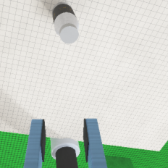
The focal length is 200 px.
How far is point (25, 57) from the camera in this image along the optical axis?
45.3 cm

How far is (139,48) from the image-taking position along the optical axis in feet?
1.629

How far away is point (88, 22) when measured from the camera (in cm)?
43.2

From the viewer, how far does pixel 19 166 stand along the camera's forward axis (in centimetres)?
205.9

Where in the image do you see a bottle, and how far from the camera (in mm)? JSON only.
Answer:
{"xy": [65, 22], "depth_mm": 315}

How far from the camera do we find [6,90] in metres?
0.500
